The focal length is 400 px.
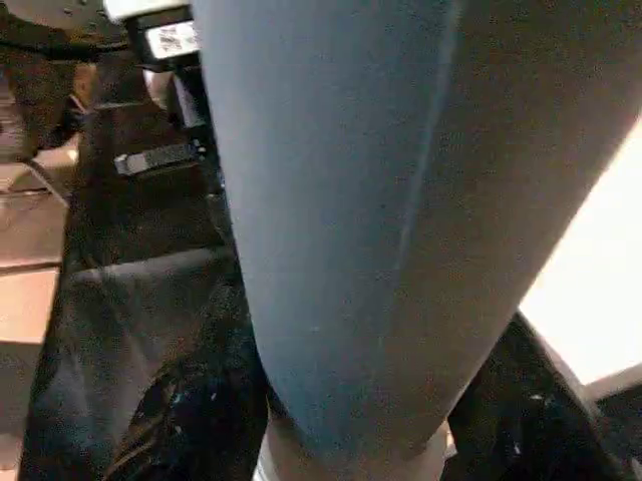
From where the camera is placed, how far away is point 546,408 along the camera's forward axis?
0.06m

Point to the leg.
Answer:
(351, 252)

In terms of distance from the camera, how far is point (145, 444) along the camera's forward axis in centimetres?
5.8

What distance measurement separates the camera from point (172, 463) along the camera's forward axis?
0.06 m

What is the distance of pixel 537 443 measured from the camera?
0.07 m
